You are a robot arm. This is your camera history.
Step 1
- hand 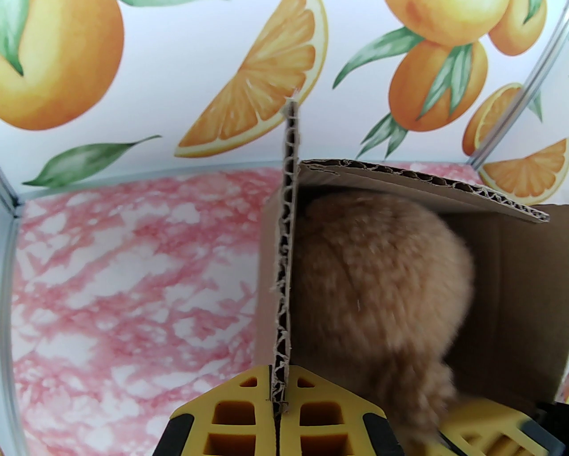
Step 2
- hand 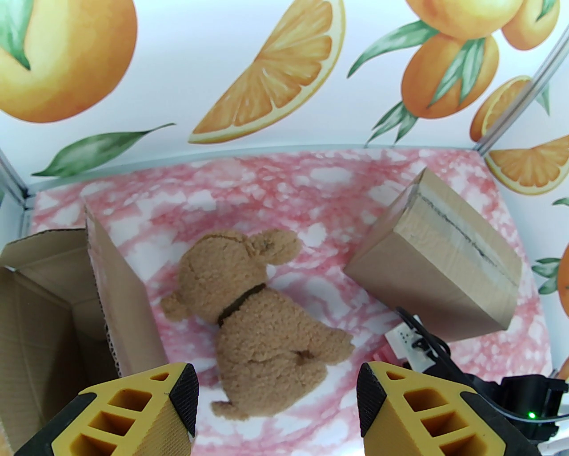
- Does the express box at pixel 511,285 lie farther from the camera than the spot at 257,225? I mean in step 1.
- No.
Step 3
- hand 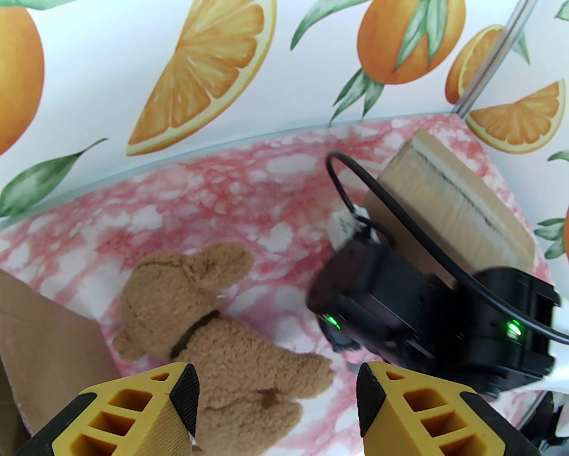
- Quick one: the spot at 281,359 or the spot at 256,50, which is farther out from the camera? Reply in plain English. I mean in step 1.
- That's the spot at 256,50.
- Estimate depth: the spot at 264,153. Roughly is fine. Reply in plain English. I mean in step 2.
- Maybe 55 centimeters.
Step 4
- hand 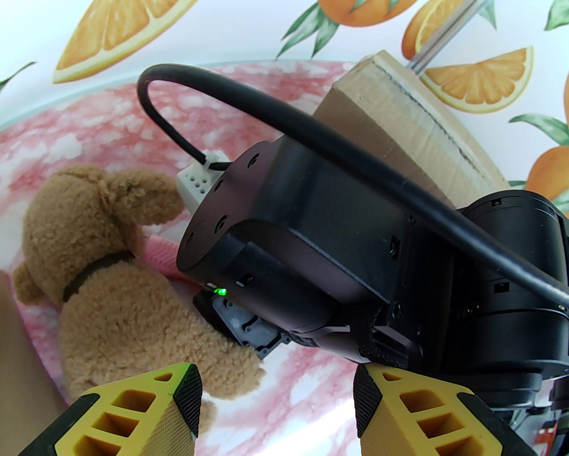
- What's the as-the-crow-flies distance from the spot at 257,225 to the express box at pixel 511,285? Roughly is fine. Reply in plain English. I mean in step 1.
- Somewhere around 39 centimeters.
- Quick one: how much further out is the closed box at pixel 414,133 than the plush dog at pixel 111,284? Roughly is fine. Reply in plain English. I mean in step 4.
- 6 centimeters more distance.
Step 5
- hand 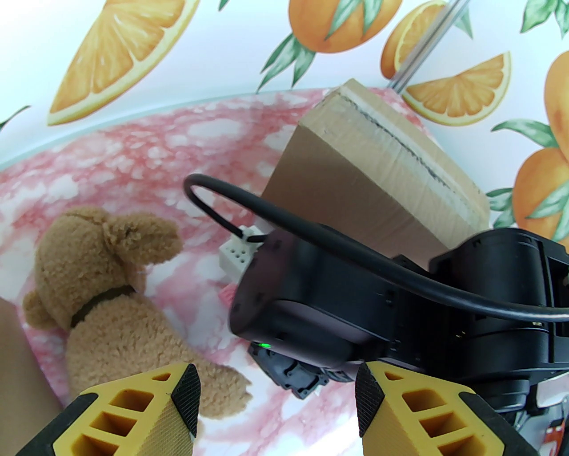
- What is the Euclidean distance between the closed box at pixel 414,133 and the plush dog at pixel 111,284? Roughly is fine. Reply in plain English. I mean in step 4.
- That's roughly 25 centimeters.
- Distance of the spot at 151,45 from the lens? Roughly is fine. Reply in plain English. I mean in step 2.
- Close to 31 centimeters.
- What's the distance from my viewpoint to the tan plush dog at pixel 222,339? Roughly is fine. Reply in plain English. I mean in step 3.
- I'd estimate 25 centimeters.
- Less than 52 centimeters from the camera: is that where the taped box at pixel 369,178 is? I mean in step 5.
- Yes.
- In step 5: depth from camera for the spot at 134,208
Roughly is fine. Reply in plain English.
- That's 33 centimeters.
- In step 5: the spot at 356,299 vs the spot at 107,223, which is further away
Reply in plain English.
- I'd go with the spot at 107,223.
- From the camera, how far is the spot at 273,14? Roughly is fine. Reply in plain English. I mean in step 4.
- Looks like 37 centimeters.
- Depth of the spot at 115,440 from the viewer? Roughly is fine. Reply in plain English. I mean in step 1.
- The spot at 115,440 sits about 27 centimeters away.
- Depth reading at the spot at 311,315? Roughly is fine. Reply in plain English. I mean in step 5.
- That's 11 centimeters.
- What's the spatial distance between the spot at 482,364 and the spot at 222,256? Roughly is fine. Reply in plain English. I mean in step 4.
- Estimated: 9 centimeters.
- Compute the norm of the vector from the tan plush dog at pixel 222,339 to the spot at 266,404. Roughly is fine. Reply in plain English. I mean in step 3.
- My estimate is 7 centimeters.
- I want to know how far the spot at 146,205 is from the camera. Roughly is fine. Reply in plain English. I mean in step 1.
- Around 46 centimeters.
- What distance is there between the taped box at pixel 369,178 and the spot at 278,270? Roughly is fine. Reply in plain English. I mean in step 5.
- Looks like 16 centimeters.
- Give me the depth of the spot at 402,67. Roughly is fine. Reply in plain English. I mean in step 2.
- 44 centimeters.
